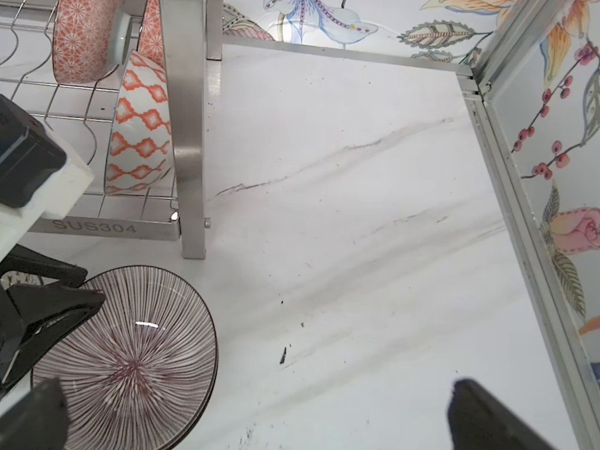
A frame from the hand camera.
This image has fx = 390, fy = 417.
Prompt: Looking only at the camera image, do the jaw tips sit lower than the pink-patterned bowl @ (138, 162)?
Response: Yes.

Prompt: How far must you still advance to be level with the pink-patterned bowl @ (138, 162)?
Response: Roughly 0.210 m ahead of the tips.

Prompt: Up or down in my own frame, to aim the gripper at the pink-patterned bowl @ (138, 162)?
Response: Shift down.

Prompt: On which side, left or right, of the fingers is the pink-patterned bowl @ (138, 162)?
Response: The answer is left.

